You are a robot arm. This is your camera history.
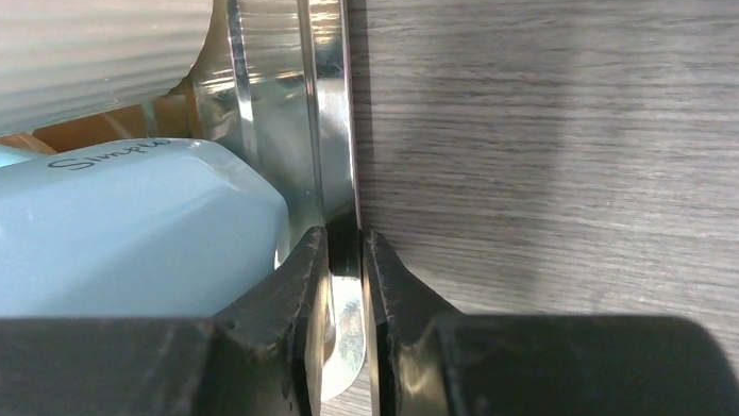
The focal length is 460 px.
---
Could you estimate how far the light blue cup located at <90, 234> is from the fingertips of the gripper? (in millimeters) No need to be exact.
78 mm
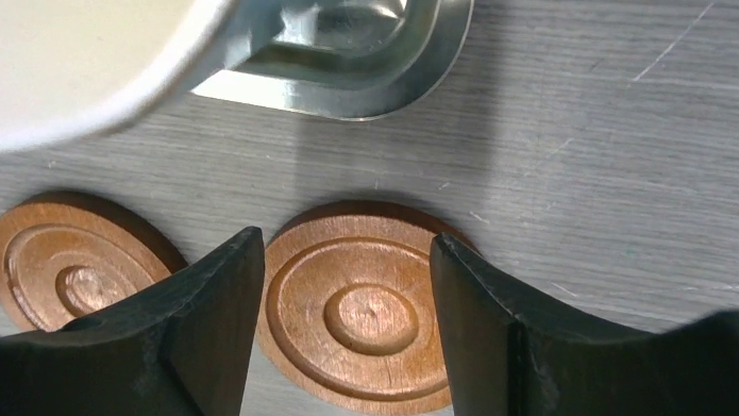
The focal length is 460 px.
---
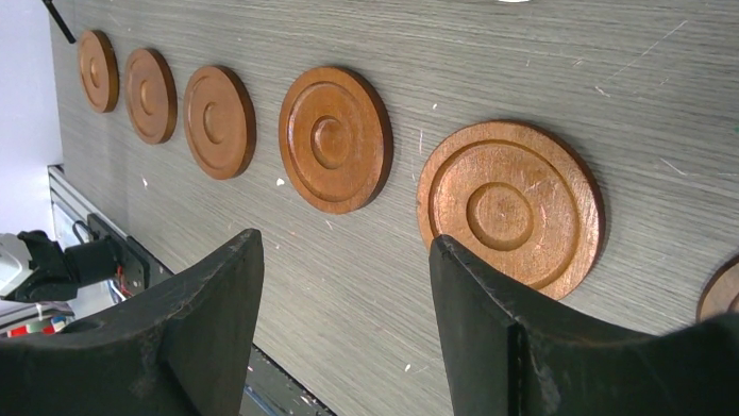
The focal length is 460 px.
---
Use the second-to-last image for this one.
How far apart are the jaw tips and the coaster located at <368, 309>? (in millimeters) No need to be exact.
59 mm
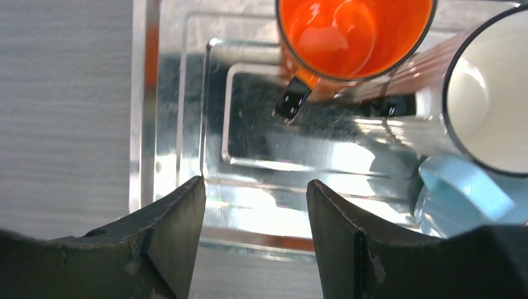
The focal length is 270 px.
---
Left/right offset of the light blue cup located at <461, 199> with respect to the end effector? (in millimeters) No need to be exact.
122 mm to the right
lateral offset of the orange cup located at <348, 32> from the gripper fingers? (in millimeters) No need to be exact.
77 mm to the right
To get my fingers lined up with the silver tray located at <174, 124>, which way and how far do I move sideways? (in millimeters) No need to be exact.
79 mm to the left
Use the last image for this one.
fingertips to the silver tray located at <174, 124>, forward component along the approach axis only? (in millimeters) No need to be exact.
103 mm
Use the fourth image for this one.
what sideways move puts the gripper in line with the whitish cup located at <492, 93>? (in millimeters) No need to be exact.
189 mm to the right
